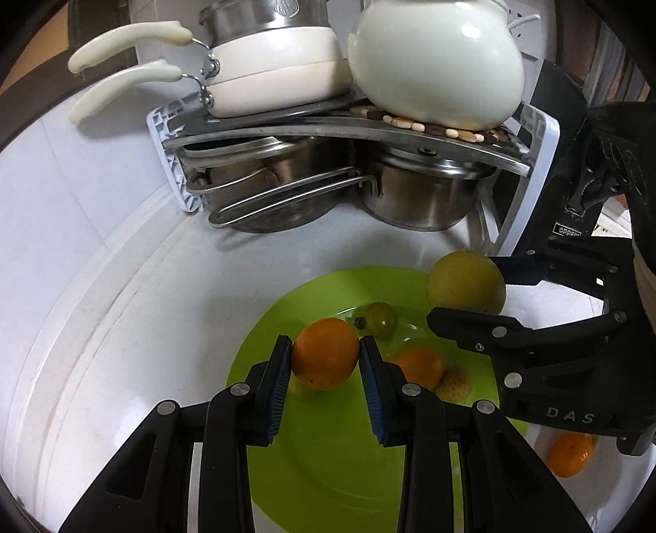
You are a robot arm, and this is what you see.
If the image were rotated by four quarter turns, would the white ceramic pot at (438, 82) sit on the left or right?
Right

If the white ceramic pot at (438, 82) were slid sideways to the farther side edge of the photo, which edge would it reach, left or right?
Left

